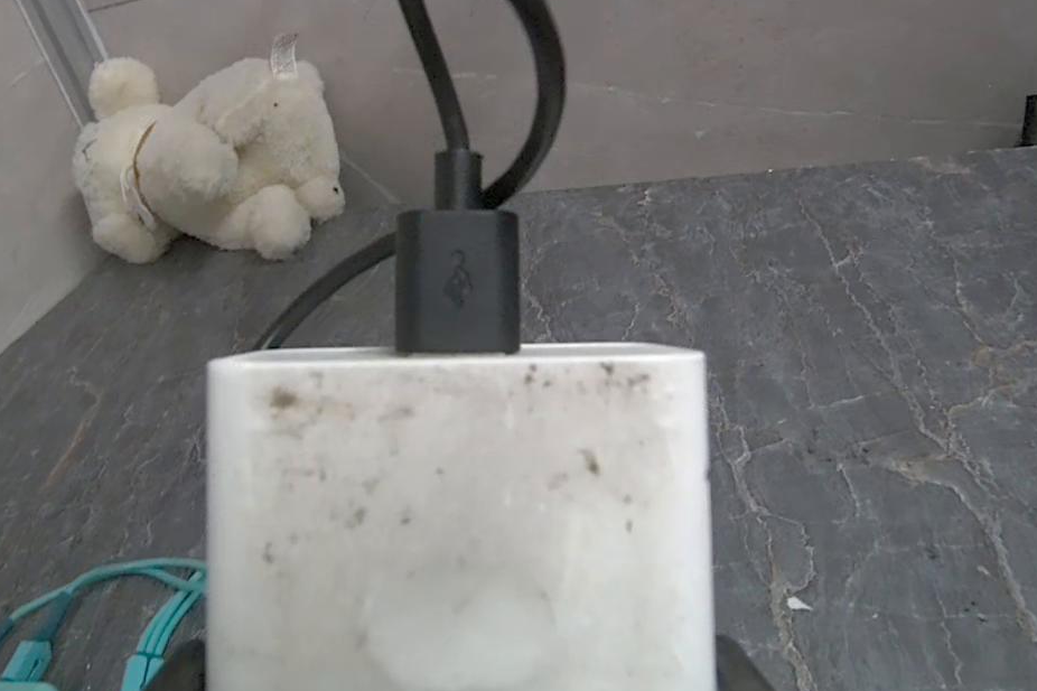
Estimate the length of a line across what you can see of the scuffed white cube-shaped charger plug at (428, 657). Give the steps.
True span: about 5.1 cm
Edge pixels: (210, 661), (713, 652)
Apparent span = sqrt((713 - 210)^2 + (661 - 652)^2) = 503 px
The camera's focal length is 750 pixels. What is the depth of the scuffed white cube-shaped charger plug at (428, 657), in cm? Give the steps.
Distance = focal length * true span / apparent span = 750 * 5.1 / 503 = 7.6 cm
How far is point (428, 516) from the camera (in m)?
0.075
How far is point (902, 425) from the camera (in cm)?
30.6
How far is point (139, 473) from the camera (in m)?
0.409
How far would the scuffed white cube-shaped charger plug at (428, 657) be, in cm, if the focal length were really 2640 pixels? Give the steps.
Distance = focal length * true span / apparent span = 2640 * 5.1 / 503 = 26.8 cm
